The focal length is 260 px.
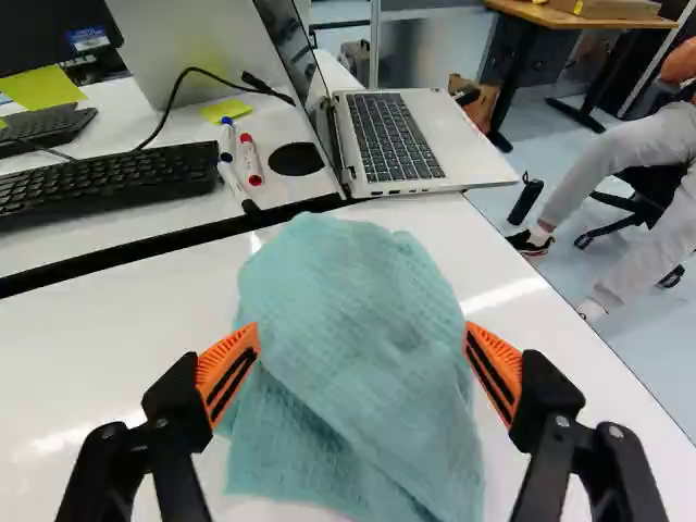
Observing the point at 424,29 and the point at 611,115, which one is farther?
the point at 611,115

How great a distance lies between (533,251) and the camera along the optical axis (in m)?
1.23

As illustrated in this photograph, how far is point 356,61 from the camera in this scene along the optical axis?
6.368 ft

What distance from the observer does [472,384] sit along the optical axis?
0.644ft

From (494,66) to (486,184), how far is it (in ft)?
7.04

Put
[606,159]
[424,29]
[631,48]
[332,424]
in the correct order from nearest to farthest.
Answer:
[332,424], [606,159], [424,29], [631,48]

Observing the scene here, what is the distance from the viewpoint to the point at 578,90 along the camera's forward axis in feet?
7.66

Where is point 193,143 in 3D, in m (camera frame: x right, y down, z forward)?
(-0.247, -0.192, 0.388)

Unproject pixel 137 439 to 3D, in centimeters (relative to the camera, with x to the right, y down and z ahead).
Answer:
(-8.9, 6.8, 10.2)

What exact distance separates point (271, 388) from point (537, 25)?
7.183 ft

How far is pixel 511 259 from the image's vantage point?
27.7cm

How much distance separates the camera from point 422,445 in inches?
5.79

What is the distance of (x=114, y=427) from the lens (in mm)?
103

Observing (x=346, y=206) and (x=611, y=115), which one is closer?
(x=346, y=206)

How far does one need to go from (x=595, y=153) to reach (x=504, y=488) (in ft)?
4.09

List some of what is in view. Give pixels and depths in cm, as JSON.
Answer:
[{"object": "keyboard", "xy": [110, 185], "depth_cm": 31.2}, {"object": "crumpled towel", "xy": [348, 327], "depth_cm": 19.3}, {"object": "laptop", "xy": [397, 135], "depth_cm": 39.8}]

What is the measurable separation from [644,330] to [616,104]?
91.25 inches

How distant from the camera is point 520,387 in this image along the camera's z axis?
117 millimetres
